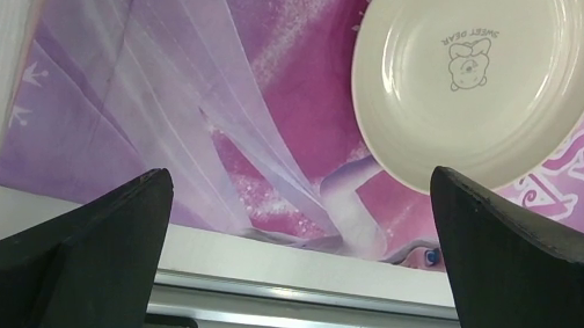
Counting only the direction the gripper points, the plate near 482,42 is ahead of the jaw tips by 171 mm.
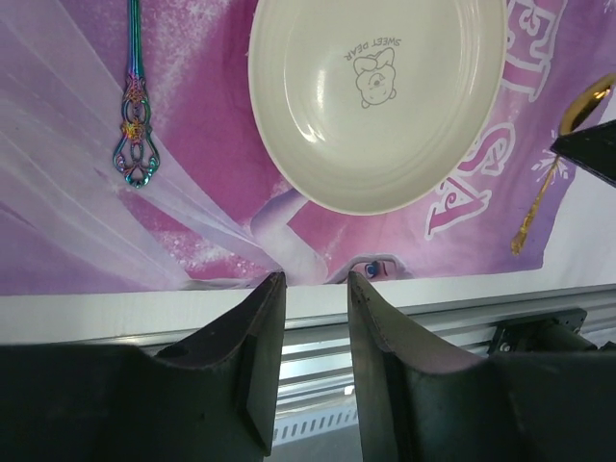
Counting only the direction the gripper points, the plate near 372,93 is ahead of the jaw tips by 170 mm.
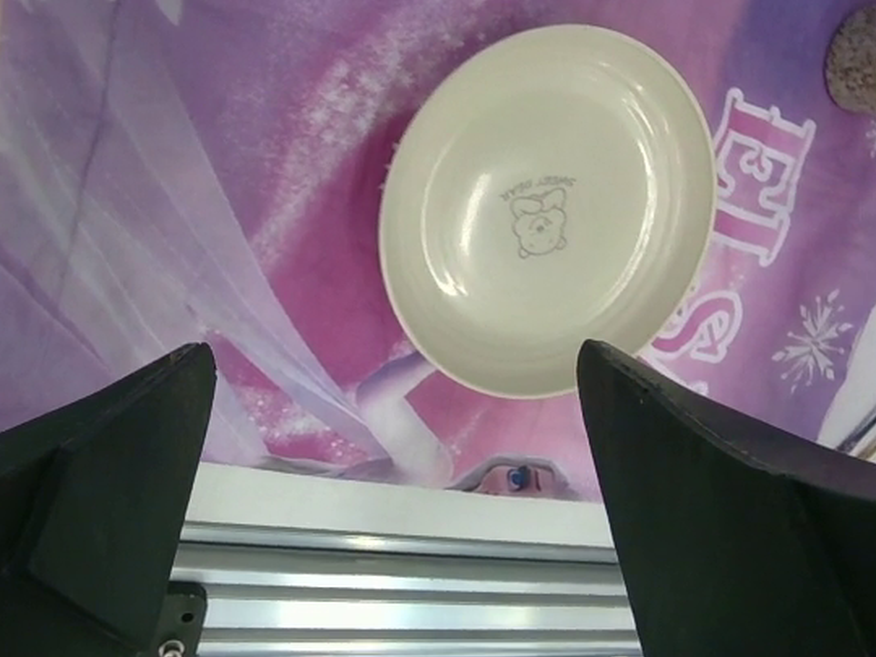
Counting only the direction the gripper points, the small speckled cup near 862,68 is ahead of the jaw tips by 252 mm.
